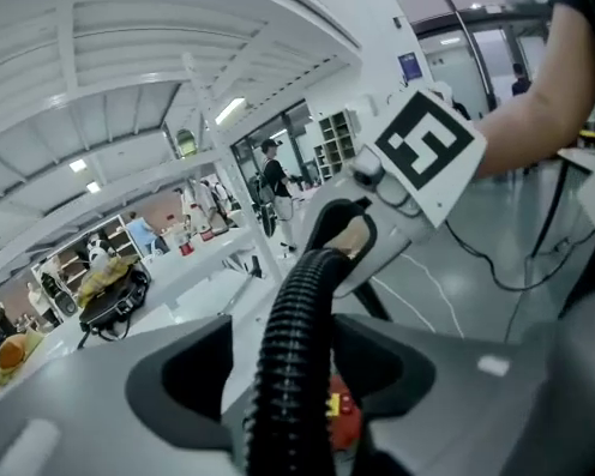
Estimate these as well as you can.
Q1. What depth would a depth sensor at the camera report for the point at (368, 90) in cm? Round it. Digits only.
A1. 248

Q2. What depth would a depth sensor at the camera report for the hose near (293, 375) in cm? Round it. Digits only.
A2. 9

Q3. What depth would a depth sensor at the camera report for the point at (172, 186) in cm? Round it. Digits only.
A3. 101

